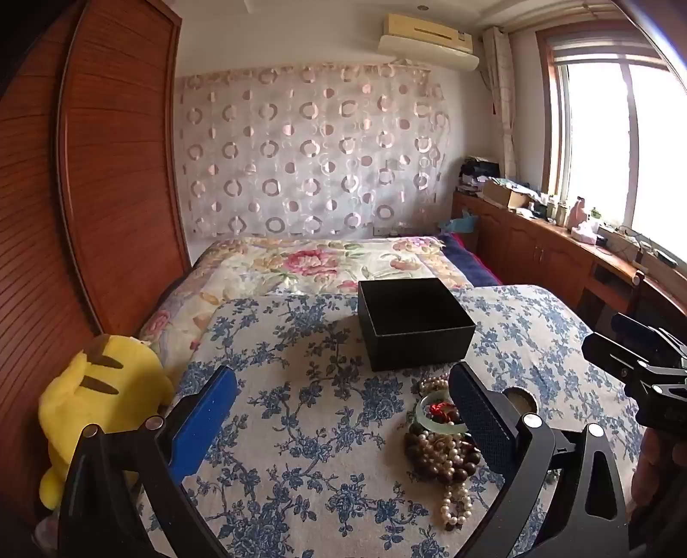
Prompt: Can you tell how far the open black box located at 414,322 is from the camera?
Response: 0.38 metres

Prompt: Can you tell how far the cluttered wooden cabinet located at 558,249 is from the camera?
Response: 1.12 metres

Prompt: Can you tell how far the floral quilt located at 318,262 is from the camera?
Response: 1.29 metres

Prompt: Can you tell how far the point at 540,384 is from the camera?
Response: 0.26 metres

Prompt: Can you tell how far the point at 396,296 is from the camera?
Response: 0.39 metres

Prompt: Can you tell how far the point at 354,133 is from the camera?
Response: 1.84 metres

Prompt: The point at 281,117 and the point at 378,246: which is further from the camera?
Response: the point at 281,117

